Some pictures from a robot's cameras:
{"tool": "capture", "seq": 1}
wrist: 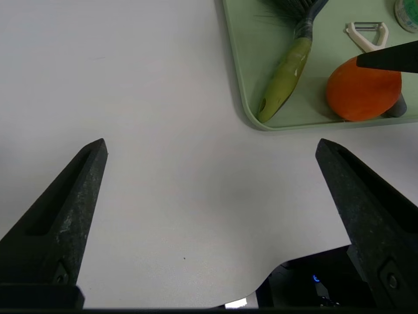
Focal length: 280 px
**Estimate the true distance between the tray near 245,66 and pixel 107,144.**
18.3 cm.

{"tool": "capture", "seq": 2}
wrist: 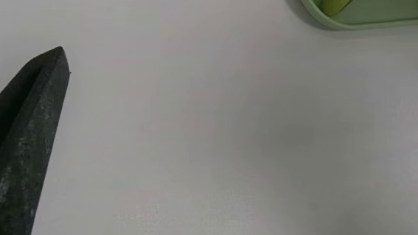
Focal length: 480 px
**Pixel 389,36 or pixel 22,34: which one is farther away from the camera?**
Pixel 389,36.

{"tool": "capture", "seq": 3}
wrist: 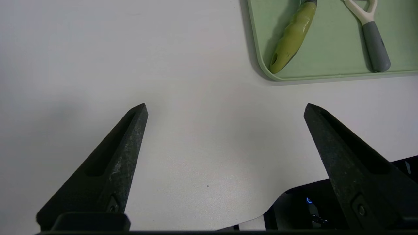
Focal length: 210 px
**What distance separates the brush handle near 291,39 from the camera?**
27.4 cm.

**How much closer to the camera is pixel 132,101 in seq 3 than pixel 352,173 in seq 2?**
8.3 cm.

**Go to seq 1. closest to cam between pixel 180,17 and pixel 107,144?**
Pixel 107,144.

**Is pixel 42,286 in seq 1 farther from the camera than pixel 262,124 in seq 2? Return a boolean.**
False

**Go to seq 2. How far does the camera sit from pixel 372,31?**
33.4 cm.

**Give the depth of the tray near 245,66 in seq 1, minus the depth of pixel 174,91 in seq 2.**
4.6 cm.

